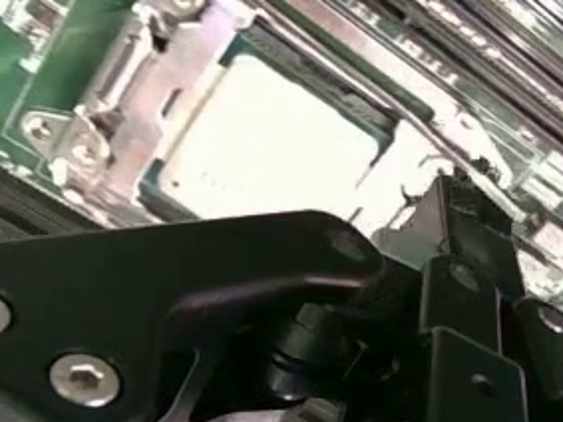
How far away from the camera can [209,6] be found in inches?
6.85

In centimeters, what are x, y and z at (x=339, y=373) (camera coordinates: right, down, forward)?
(0.8, 2.3, 10.9)

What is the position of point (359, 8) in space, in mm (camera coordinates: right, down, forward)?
(17, -44, 174)

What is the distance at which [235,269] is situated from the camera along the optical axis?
0.099 meters

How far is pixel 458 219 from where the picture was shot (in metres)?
0.137

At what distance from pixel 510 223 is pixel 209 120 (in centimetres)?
7.5

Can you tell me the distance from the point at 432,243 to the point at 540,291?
80 millimetres

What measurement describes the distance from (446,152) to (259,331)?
9.3cm

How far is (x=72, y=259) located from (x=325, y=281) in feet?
0.106

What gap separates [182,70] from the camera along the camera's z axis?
181 mm

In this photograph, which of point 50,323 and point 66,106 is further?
point 66,106

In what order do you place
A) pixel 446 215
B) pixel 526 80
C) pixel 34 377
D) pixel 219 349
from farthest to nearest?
1. pixel 526 80
2. pixel 446 215
3. pixel 219 349
4. pixel 34 377

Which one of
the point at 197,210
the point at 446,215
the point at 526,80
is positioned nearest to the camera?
the point at 446,215

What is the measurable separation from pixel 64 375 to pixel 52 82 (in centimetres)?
13.3

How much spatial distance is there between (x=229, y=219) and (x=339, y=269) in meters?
0.016

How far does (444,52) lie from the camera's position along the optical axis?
17.6 cm

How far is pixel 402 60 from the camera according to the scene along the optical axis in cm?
17.8

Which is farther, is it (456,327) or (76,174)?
(76,174)

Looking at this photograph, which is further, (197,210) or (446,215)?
(197,210)

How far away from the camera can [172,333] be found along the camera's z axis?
0.292 ft

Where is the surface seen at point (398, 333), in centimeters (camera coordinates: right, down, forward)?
(1.6, 1.7, 10.9)

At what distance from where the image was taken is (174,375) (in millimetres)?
97

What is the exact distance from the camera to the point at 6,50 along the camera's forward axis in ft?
0.633
